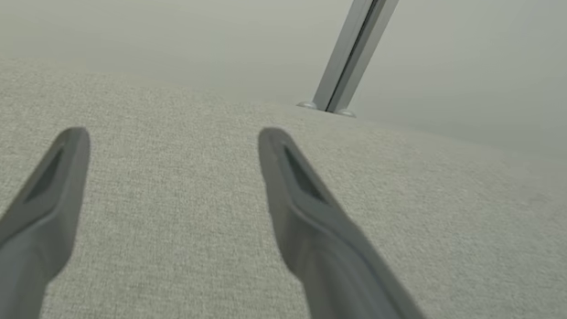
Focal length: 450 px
Is point [556, 313] less than 51 centimeters away from where the picture was taken?
Yes.
From the camera, how far is point [135, 62]?
Somewhere near 71 centimeters.
How far off is point [256, 90] from whoever took this picture?
It's 76 centimeters away.
How far away from the viewer does point [80, 36] sit?
It's about 67 centimeters away.
Please identify which of point [157, 303] and point [400, 100] is nearest the camera.
It's point [157, 303].
Check whether the distance from the camera to point [202, 51] exceeds 60 centimeters.
Yes.
